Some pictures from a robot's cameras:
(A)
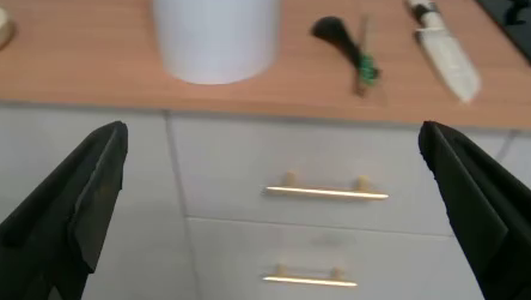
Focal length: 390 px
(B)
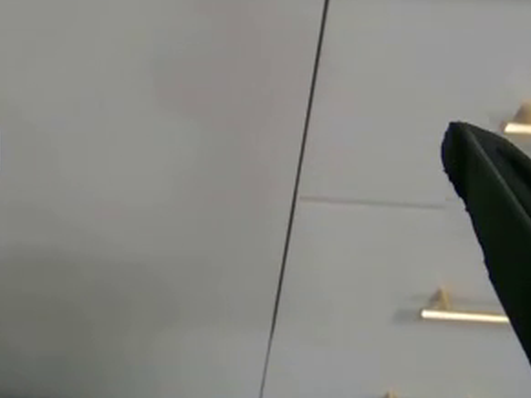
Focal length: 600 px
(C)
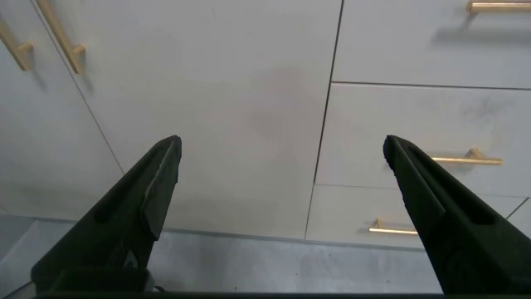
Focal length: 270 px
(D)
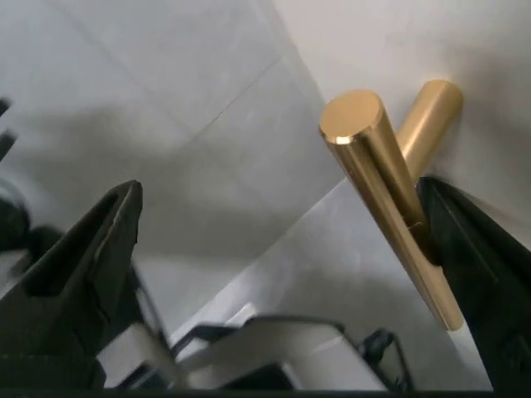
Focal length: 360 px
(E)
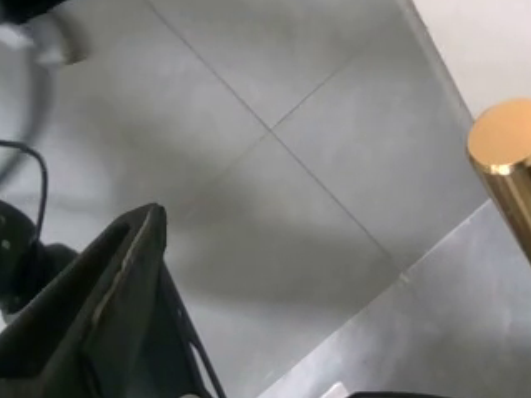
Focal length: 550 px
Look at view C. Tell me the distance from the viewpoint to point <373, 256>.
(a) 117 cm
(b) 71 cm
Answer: b
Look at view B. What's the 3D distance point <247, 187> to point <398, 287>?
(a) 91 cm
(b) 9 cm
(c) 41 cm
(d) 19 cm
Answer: d
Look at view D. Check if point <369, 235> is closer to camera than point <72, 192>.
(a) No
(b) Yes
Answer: a
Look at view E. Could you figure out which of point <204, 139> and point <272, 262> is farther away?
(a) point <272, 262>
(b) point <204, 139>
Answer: a
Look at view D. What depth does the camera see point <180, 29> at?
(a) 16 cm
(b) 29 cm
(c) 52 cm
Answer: c
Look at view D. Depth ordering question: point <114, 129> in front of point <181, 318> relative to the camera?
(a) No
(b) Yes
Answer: b
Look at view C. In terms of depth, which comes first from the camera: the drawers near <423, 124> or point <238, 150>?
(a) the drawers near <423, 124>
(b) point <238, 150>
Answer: a
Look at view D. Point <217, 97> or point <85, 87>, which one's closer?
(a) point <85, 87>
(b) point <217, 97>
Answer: a
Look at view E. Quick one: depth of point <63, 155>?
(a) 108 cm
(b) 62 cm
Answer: b
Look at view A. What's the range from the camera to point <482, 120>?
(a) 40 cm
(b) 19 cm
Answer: a
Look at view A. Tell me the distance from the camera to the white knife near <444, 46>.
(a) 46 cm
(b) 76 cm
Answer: a
